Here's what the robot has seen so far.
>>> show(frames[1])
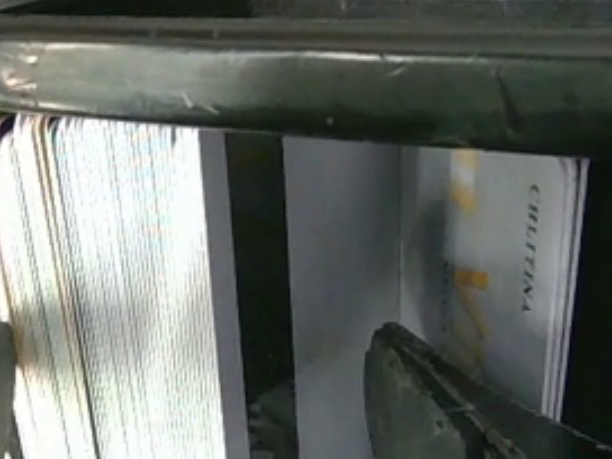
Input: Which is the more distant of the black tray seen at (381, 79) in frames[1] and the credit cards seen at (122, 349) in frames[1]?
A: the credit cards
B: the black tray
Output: A: the credit cards
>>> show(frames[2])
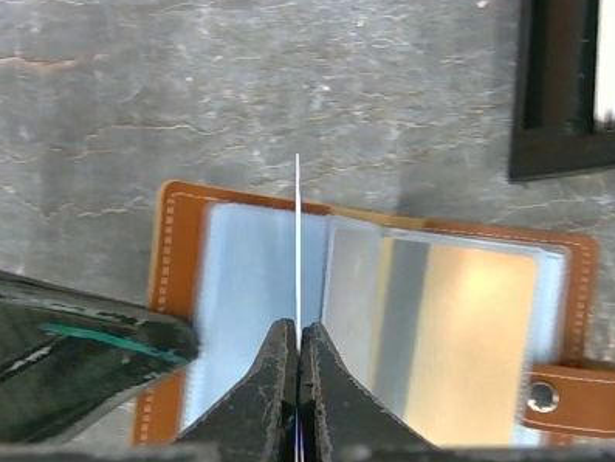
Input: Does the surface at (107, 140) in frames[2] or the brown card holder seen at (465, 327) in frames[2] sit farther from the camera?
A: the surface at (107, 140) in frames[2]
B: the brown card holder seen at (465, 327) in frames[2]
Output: A: the surface at (107, 140) in frames[2]
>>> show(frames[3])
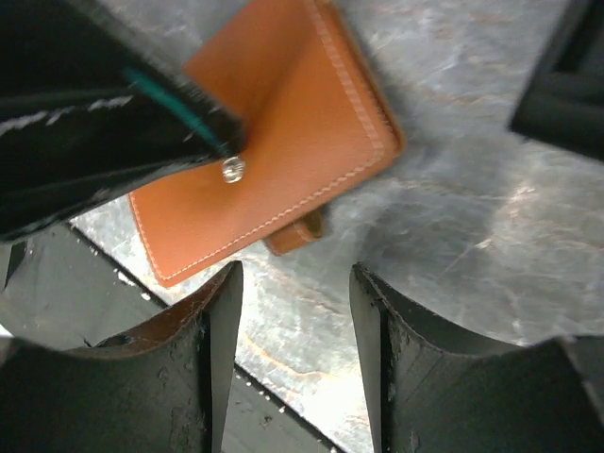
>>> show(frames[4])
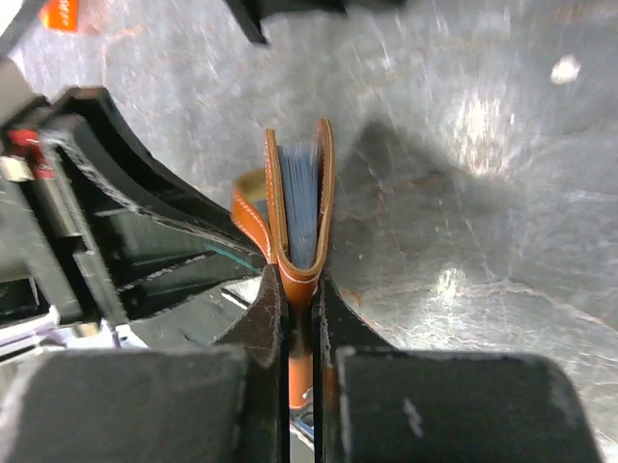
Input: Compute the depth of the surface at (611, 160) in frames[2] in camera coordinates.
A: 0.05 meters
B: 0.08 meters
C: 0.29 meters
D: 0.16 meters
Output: D: 0.16 meters
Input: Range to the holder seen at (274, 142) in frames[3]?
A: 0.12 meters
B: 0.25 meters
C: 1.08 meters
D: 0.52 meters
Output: A: 0.12 meters
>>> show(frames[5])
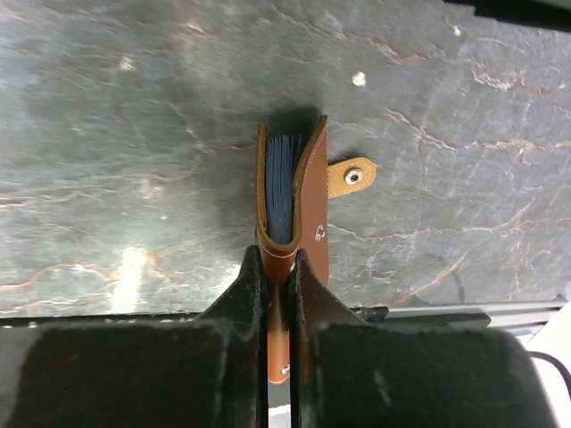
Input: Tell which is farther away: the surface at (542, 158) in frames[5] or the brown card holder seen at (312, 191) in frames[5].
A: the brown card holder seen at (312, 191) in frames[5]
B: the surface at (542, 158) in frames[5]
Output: B: the surface at (542, 158) in frames[5]
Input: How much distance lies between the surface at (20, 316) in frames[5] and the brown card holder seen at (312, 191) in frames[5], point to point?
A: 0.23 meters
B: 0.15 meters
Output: B: 0.15 meters
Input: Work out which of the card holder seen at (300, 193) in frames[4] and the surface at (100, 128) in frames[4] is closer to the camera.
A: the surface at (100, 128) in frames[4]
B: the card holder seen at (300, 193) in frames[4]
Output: B: the card holder seen at (300, 193) in frames[4]
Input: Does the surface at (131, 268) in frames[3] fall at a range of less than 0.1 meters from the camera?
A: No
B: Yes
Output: A: No
